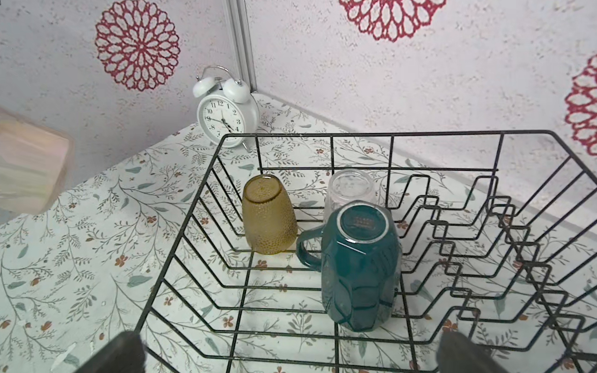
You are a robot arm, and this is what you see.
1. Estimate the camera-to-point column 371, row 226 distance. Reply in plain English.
Roughly 286 mm from the viewpoint.
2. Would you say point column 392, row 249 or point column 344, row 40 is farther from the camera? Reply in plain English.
Point column 344, row 40, I'd say.
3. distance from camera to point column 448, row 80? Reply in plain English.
It's roughly 499 mm from the lens.
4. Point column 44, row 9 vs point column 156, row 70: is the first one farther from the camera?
No.
